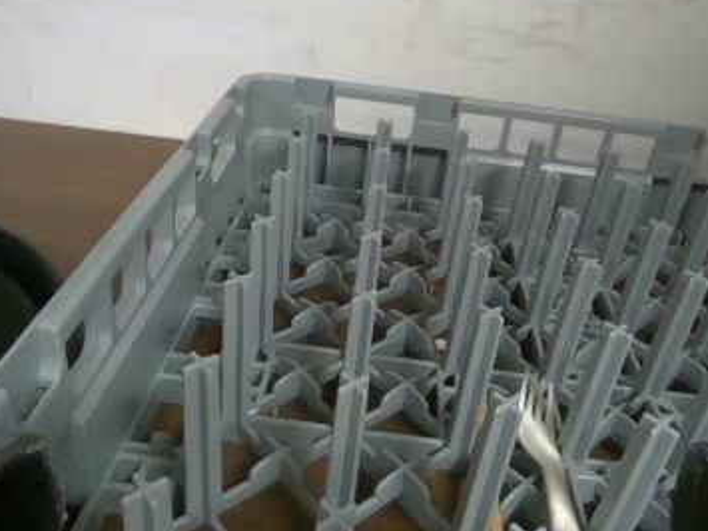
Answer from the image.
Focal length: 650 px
What is the depth value of point (308,12)?
A. 55.4 cm
B. 34.6 cm
A. 55.4 cm
What's nearer the camera in this picture, point (389,38) or point (318,360)?
A. point (389,38)
B. point (318,360)
B. point (318,360)
How far does point (318,360) sit from point (126,54)?
A. 39.0 cm
B. 27.7 cm
A. 39.0 cm
Range to point (533,144)?
A. 48.1 cm
B. 104.3 cm
A. 48.1 cm
Order point (92,86) and point (683,204) by distance to the camera: which is closest?
A. point (92,86)
B. point (683,204)
B. point (683,204)
What's the range from the camera to point (126,54)?
A. 187.1 cm
B. 86.3 cm
C. 127.0 cm
D. 58.6 cm
D. 58.6 cm
